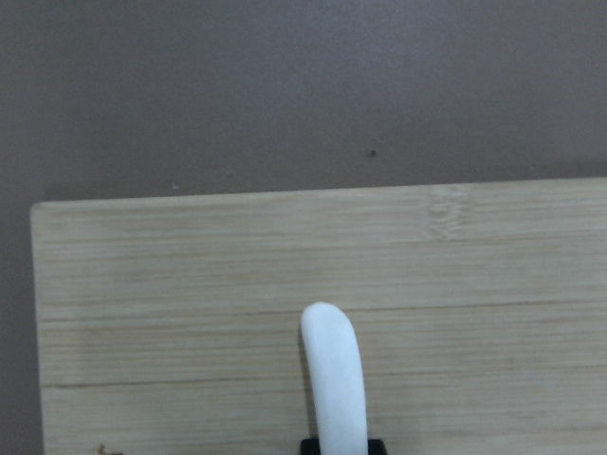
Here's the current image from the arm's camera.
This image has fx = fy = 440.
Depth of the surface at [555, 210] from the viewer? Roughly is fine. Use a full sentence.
Relative to the camera, the surface at [555, 210] sits at a depth of 152 mm.
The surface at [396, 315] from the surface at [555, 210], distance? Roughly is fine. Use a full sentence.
The distance from the surface at [396, 315] to the surface at [555, 210] is 66 mm.
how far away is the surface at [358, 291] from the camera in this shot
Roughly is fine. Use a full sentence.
The range from the camera to the surface at [358, 291] is 152 mm.
